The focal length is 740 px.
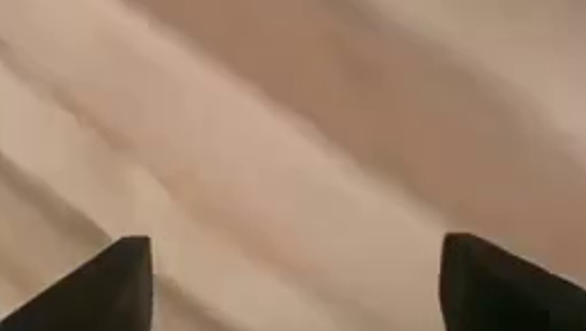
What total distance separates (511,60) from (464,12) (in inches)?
0.67

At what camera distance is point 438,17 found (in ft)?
0.61

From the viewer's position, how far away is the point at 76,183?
27.0 centimetres

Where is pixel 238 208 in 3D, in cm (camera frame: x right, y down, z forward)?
(-1.9, 1.4, 24.5)

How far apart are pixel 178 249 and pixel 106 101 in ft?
0.20

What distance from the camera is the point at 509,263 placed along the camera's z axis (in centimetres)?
9.7

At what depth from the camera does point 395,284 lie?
0.23 metres

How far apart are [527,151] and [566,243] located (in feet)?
0.10

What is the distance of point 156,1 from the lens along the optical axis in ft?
0.71

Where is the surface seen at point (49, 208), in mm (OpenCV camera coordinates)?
(-96, 17, 283)

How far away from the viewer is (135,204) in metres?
0.26

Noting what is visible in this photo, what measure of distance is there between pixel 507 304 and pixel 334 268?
0.16m

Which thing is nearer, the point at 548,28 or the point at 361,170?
the point at 548,28

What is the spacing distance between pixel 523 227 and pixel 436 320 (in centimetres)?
4.6

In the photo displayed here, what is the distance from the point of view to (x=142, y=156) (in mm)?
250

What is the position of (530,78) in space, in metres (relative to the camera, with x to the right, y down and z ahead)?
(0.058, -0.022, 0.187)

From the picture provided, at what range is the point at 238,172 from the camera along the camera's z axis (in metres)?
0.24

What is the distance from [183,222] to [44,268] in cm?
8.3

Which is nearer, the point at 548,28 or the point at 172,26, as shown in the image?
the point at 548,28

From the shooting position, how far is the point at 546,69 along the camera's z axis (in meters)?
0.18
